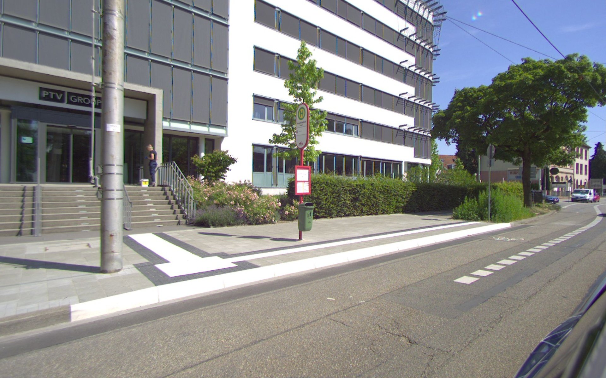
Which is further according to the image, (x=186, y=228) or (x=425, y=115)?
(x=425, y=115)

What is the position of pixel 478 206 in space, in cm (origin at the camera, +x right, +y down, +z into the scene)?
(842, 97, 1471)

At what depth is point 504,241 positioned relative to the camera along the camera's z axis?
29.3 feet

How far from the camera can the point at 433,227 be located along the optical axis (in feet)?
36.6

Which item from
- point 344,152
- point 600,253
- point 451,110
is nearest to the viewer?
point 600,253

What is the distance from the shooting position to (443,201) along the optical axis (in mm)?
20180

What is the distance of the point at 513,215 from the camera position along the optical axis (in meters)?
14.2

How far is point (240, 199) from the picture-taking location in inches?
455

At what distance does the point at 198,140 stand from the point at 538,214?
67.6ft

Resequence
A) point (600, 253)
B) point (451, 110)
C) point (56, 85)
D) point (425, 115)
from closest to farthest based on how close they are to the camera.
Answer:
point (56, 85)
point (600, 253)
point (451, 110)
point (425, 115)

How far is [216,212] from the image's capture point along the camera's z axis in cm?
1026

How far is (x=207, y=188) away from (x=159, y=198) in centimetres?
179

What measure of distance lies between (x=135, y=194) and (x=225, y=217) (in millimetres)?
3837

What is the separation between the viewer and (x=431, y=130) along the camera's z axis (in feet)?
76.4

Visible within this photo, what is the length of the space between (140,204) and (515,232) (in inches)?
518

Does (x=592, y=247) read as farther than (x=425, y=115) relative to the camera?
No

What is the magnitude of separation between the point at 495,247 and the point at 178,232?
871 cm

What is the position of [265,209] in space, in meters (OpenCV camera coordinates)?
(-1.27, 0.88, 11.74)

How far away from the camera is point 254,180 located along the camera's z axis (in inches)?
807

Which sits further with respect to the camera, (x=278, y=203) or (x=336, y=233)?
(x=278, y=203)

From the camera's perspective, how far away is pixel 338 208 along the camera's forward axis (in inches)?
553

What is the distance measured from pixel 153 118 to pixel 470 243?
15.1m

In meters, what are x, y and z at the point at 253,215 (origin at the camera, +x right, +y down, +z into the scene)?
(-1.57, 1.00, 10.95)
